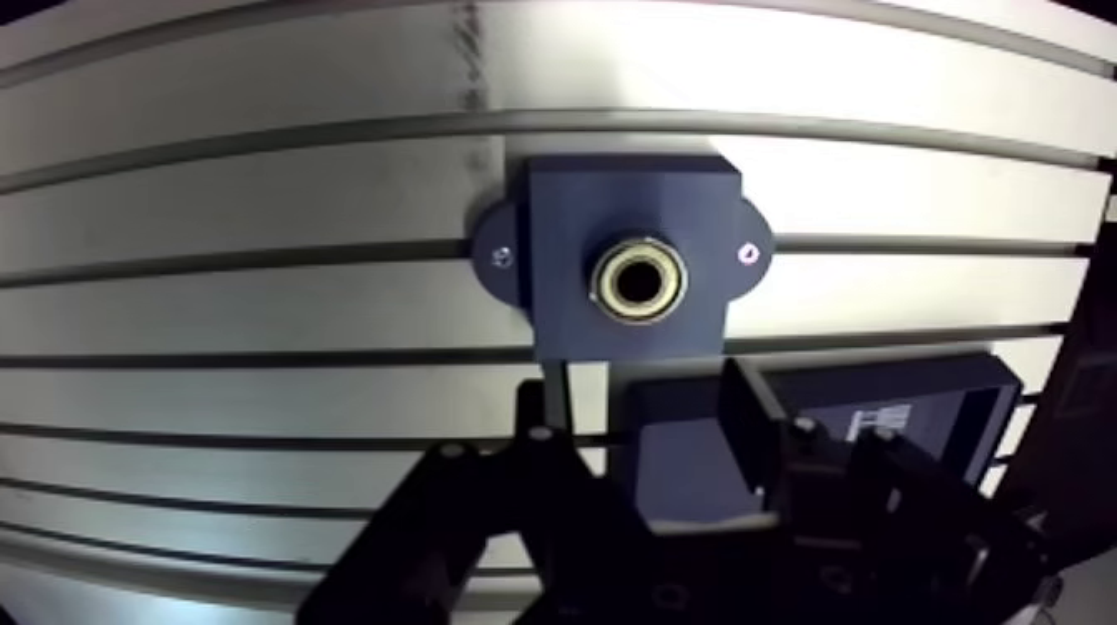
Input: Tell me the width of the brass-coloured bearing near (637, 278) in the real world. Report lengths in mm. Return JSON.
Output: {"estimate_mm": 35}
Input: Kindly provide the distance between the brass-coloured bearing near (637, 278) and the screw near (502, 255). Report lengths in mm. Return JSON.
Output: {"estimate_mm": 52}
